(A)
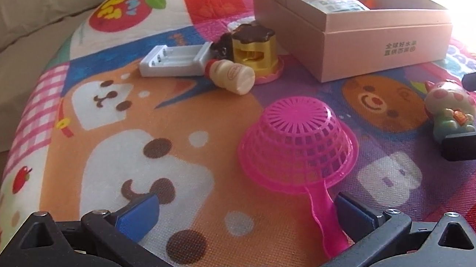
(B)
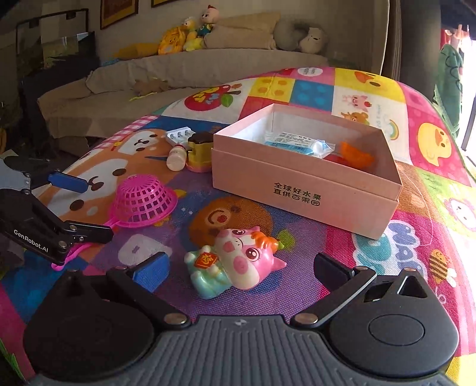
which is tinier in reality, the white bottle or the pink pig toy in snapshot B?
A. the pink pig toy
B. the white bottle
B.
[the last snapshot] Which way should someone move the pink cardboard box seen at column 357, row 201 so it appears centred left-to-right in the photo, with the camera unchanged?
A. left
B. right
A.
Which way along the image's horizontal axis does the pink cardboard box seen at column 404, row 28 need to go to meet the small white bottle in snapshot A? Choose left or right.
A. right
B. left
B.
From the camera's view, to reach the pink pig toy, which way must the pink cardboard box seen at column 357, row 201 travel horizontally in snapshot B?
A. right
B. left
B.
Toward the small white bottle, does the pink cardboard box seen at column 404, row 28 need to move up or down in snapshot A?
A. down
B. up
A.
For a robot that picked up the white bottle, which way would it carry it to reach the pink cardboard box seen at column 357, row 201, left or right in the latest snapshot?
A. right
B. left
A.
